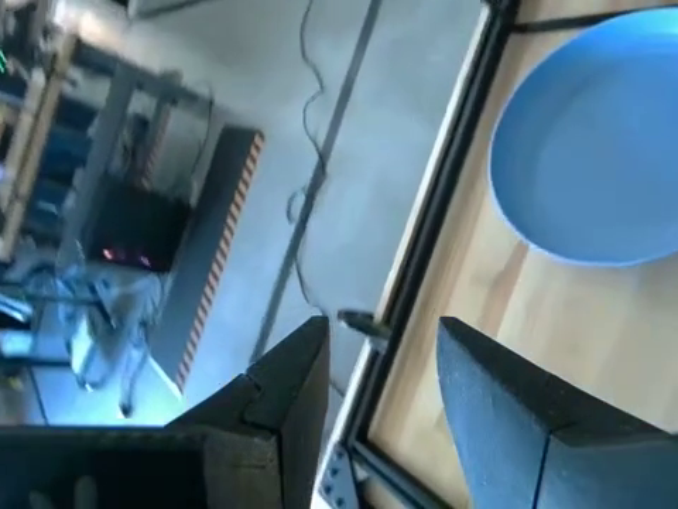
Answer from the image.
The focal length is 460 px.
closer to camera: pixel (423,123) or pixel (72,40)?
=> Pixel (423,123)
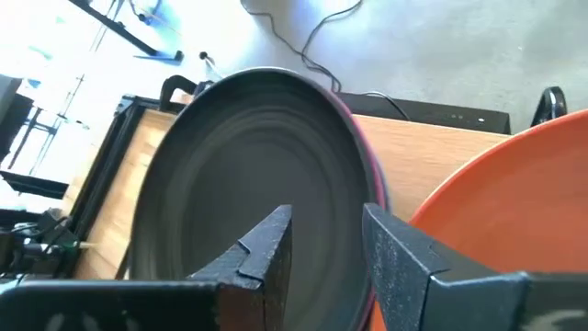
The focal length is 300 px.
closer to camera: pixel (59,40) or pixel (210,233)?
=> Pixel (210,233)
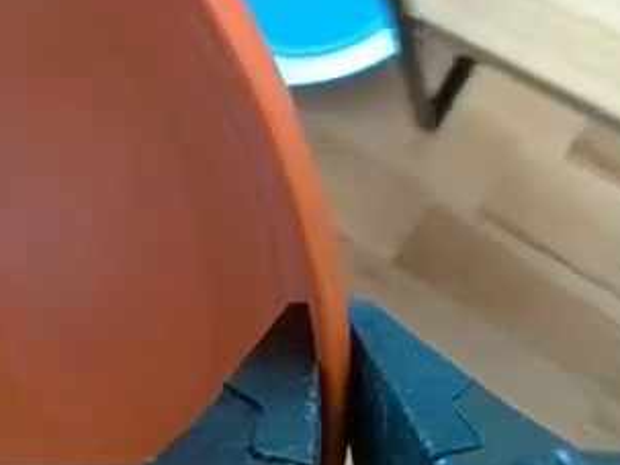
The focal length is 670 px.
closer to camera: pixel (350,152) or pixel (328,339)?
=> Pixel (328,339)
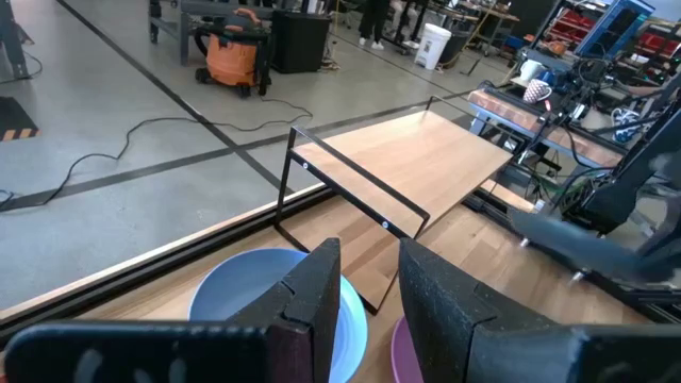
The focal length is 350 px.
closer to camera: pixel (216,131) or pixel (601,118)?
=> Pixel (601,118)
